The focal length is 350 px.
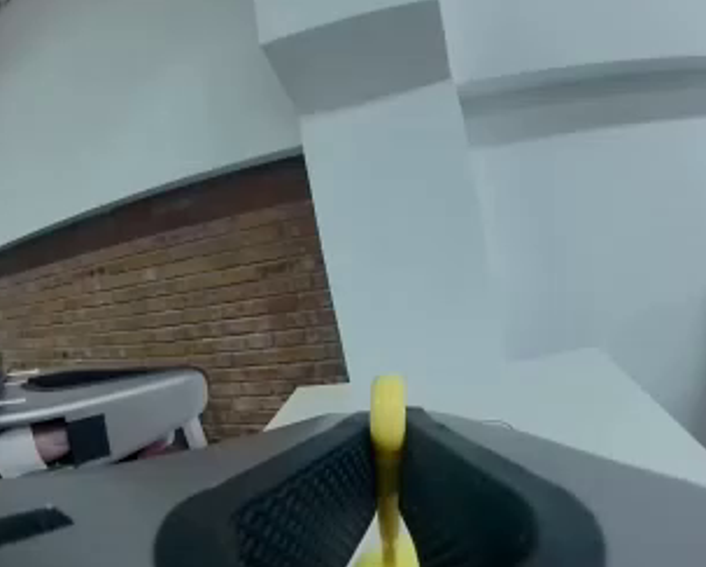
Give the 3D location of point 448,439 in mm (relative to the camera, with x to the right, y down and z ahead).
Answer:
(24, 41, 86)

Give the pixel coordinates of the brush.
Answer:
[385,551]

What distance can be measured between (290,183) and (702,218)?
123.3 centimetres

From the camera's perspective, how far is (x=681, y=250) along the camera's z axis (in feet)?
2.452

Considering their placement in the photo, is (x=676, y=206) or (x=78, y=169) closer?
(x=676, y=206)

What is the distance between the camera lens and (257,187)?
1.062 meters

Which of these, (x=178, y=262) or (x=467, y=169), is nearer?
(x=467, y=169)

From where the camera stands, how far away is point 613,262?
2.665 feet

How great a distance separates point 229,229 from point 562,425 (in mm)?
1044

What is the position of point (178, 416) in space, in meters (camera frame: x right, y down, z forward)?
(-0.085, 0.065, 0.162)

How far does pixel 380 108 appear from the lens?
746mm

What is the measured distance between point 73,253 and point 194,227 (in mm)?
722

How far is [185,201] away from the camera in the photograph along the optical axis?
114.5 cm

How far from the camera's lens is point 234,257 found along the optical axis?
1134 millimetres

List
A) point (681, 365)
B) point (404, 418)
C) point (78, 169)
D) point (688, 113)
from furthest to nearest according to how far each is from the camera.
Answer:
1. point (78, 169)
2. point (681, 365)
3. point (688, 113)
4. point (404, 418)

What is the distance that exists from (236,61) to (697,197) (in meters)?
1.381

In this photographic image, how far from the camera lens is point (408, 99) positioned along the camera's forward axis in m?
0.725

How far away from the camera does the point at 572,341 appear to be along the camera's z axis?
2.919ft
